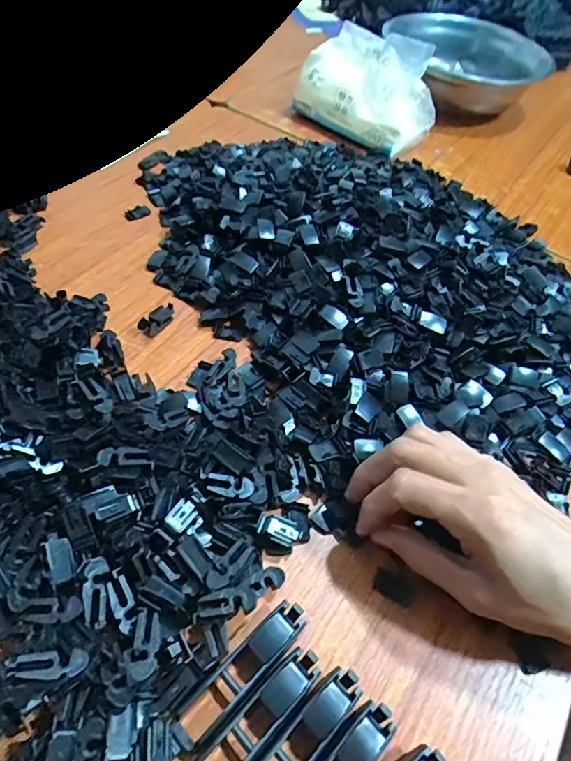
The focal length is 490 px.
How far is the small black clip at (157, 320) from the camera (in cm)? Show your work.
Edge pixels: (138, 330), (173, 305)
Real size ~ 3.0 cm
Apparent size = sqrt((173 - 138)**2 + (330 - 305)**2) = 43 px
Distance = focal length * real size / apparent size = 490 * 3.0 / 43 = 34.2 cm
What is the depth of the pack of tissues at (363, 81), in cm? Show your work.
Edge pixels: (299, 73), (435, 115)
Real size ~ 14.6 cm
Apparent size = sqrt((435 - 299)**2 + (115 - 73)**2) = 142 px
Distance = focal length * real size / apparent size = 490 * 14.6 / 142 = 50.4 cm
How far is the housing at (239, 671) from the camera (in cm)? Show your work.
Edge pixels: (296, 603), (173, 760)
Real size ~ 9.0 cm
Apparent size = sqrt((296 - 173)**2 + (760 - 603)**2) = 199 px
Distance = focal length * real size / apparent size = 490 * 9.0 / 199 = 22.2 cm
